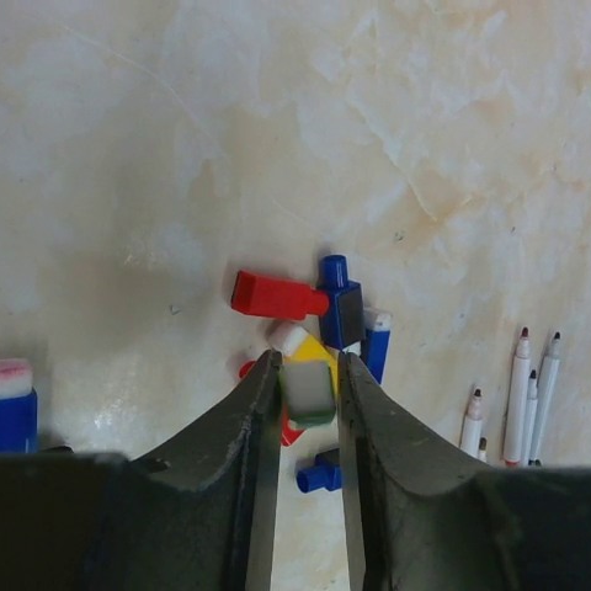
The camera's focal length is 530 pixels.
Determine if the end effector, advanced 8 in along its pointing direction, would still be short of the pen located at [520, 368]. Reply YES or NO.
NO.
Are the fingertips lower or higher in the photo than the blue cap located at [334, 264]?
Lower.
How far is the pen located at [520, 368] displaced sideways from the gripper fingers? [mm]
119 mm to the right.
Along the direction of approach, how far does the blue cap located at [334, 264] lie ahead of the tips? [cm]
5.1 cm.
